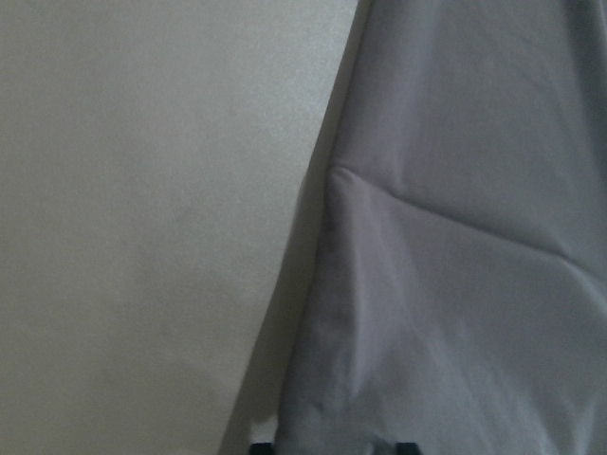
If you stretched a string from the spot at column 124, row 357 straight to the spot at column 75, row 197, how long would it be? around 2.1 in
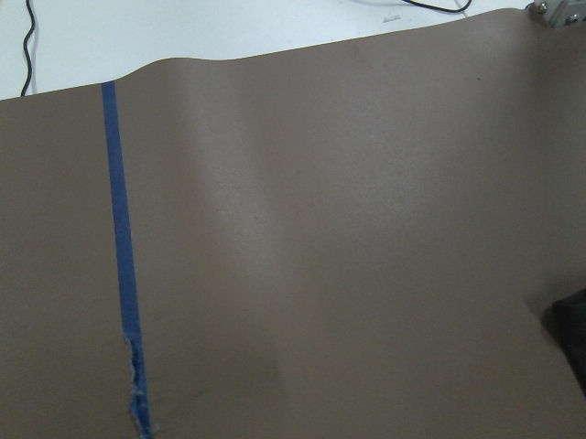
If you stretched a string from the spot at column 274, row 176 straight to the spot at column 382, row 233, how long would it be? around 3.3 in
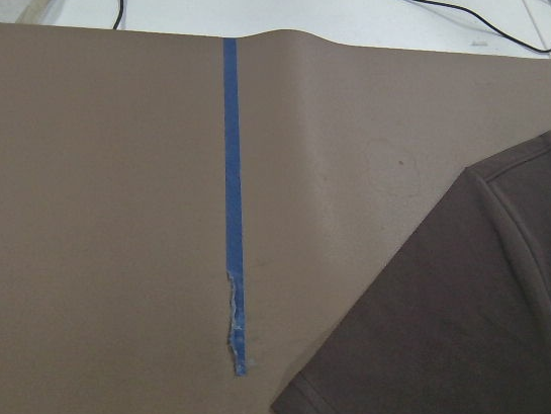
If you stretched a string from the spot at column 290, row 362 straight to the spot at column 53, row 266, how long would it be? around 5.7 in
